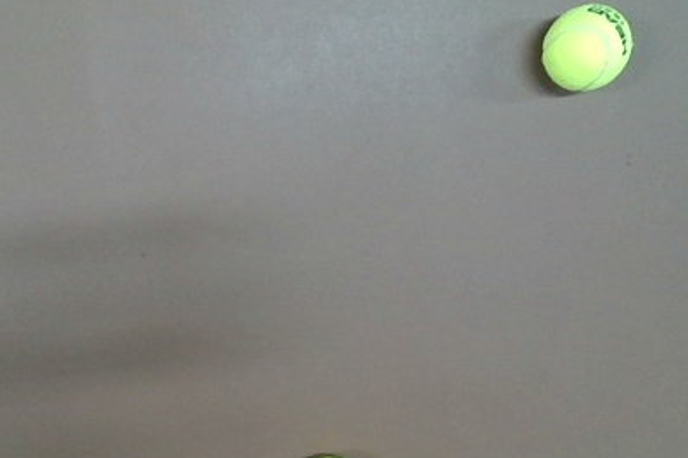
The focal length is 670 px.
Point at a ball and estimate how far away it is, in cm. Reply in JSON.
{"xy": [586, 44], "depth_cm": 52.2}
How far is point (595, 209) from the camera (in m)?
0.610
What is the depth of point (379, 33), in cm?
56.4
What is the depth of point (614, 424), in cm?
67.1
